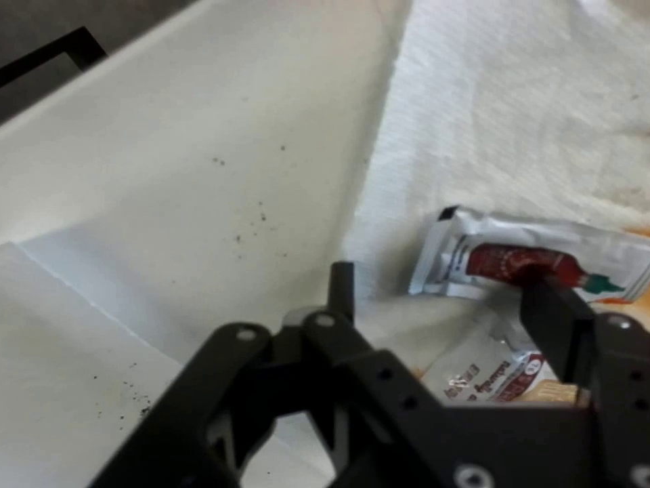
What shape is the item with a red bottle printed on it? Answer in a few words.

a flat rectangle

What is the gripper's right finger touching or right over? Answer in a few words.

a silver sauce packet

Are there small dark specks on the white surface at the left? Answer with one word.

Yes

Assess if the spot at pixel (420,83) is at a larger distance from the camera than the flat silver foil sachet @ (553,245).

No

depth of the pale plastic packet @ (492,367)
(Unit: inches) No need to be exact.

About 7 inches

